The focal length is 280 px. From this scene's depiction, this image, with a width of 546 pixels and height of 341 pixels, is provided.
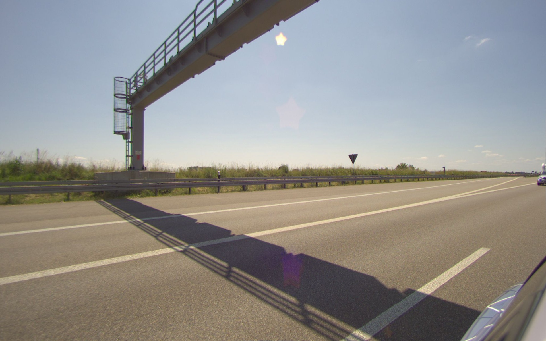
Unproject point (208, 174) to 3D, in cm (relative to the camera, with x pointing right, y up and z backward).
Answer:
(-460, -56, -2124)

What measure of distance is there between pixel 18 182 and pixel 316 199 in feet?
43.3

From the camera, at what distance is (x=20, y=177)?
46.4 feet

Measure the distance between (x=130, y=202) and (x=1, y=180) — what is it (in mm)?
7015

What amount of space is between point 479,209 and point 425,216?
121 inches

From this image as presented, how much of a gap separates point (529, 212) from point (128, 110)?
64.7 ft

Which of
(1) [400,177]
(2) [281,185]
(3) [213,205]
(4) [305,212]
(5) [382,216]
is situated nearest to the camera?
(5) [382,216]

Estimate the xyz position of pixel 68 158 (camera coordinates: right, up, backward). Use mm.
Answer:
(-11572, 486, -16279)

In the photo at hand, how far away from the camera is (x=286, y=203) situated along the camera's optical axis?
39.8 feet

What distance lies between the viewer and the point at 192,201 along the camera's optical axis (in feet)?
41.2

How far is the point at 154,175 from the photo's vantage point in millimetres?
17461

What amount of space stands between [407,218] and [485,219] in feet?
7.44

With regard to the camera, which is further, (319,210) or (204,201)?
(204,201)

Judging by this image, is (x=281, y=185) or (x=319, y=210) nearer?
(x=319, y=210)

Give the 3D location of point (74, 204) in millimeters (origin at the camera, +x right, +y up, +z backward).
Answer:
(-7926, -1469, -11513)

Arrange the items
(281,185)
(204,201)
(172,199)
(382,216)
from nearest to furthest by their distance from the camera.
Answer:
(382,216) < (204,201) < (172,199) < (281,185)

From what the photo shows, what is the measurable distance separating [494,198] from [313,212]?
36.8 feet

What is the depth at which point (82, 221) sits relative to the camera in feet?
25.9

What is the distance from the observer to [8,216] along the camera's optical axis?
344 inches

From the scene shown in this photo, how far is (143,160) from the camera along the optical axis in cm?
1782

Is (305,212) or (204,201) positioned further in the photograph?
(204,201)

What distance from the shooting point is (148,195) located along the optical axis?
50.3ft

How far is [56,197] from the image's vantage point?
43.7 ft
